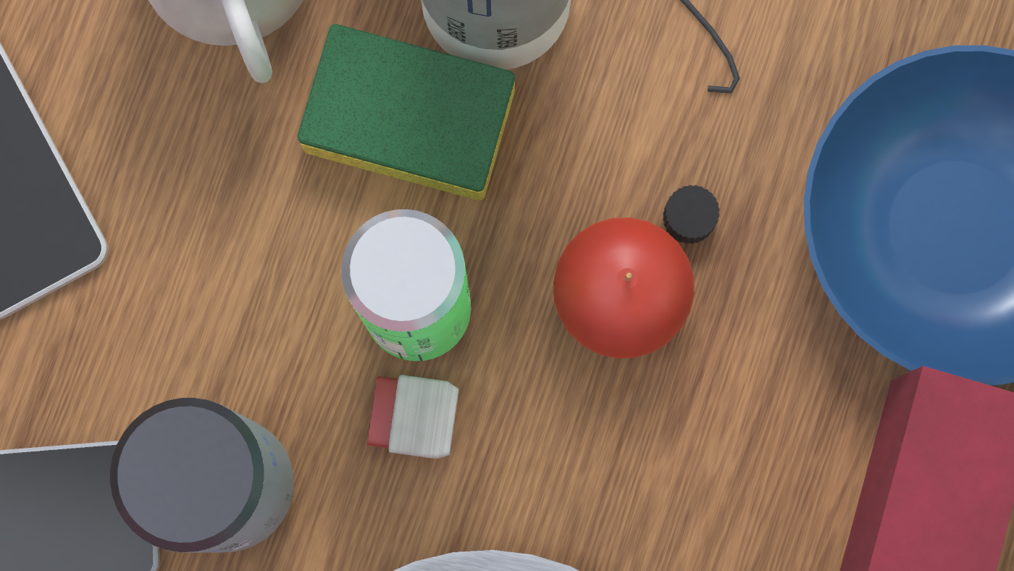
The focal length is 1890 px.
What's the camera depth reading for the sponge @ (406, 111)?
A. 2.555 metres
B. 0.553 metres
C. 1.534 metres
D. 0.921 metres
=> D.
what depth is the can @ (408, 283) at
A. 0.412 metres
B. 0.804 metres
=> B.
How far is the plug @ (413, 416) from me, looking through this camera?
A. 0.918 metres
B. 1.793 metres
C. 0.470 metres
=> A.
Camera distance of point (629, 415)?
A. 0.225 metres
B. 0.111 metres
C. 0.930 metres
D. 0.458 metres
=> C.
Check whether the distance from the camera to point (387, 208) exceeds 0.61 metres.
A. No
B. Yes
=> B.
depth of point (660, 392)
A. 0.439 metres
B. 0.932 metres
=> B.
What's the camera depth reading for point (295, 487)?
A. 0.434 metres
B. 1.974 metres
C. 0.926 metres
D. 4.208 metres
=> C.
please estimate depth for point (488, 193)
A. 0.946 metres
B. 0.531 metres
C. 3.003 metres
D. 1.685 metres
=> A.
